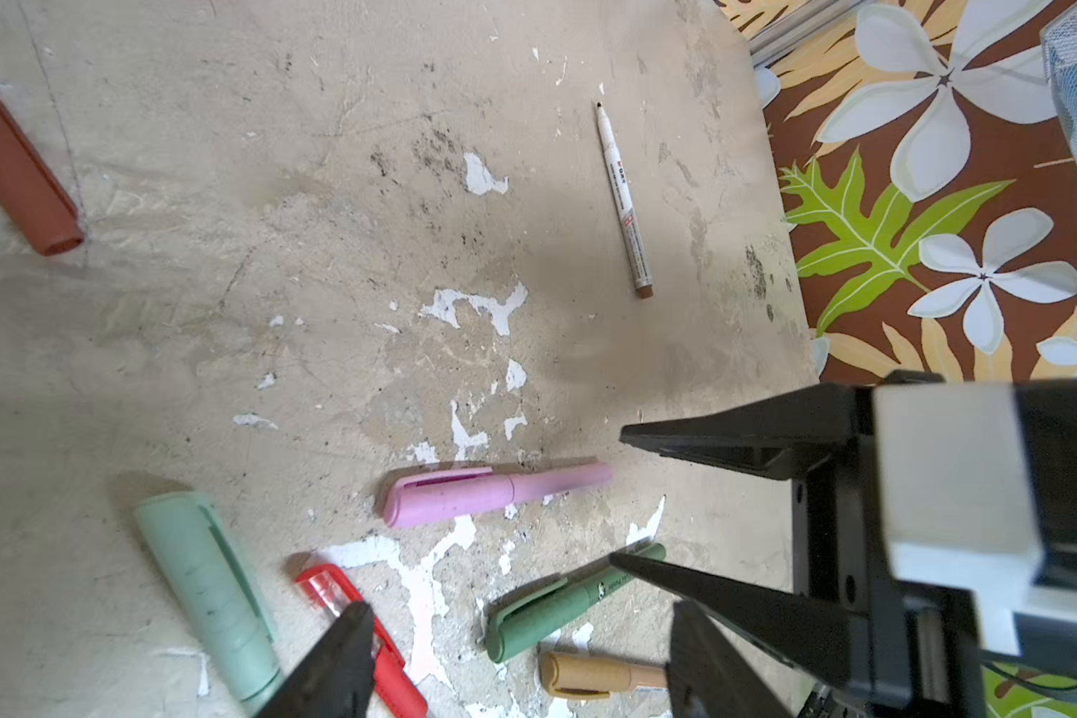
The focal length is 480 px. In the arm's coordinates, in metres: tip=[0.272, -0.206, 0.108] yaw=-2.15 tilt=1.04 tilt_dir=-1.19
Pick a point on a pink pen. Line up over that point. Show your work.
Pink pen: at (433, 496)
Spot straight below the gripper: (332, 591)
Offset right in the picture ≈ 0.034 m
Offset up in the picture ≈ 0.029 m
Picture right, in the arm's axes = (cos(yaw), sin(yaw)) = (cos(-2.15), sin(-2.15)) = (-0.547, -0.837)
Picture up, in the arm's axes = (-sin(yaw), cos(yaw)) = (0.837, -0.547)
Move = offset right × picture right + offset up × picture up = 0.034 × (-0.547, -0.837) + 0.029 × (0.837, -0.547) = (0.006, -0.044) m
New position = tip + move = (0.272, -0.206) + (0.006, -0.044) = (0.278, -0.250) m
Distance to move = √(0.006² + (-0.044)²) = 0.044 m
Lined up already (within 0.02 m)? 0.044 ≥ 0.02, so no
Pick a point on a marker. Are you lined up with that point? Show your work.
Marker: at (604, 122)
Spot straight below the gripper: (332, 591)
Offset right in the picture ≈ 0.154 m
Offset up in the picture ≈ 0.268 m
Picture right, in the arm's axes = (cos(yaw), sin(yaw)) = (cos(-2.15), sin(-2.15)) = (-0.547, -0.837)
Picture up, in the arm's axes = (-sin(yaw), cos(yaw)) = (0.837, -0.547)
Move = offset right × picture right + offset up × picture up = 0.154 × (-0.547, -0.837) + 0.268 × (0.837, -0.547) = (0.140, -0.275) m
New position = tip + move = (0.272, -0.206) + (0.140, -0.275) = (0.412, -0.481) m
Distance to move = √(0.140² + (-0.275)²) = 0.309 m
Lined up (within 0.02 m)? 0.309 ≥ 0.02, so no
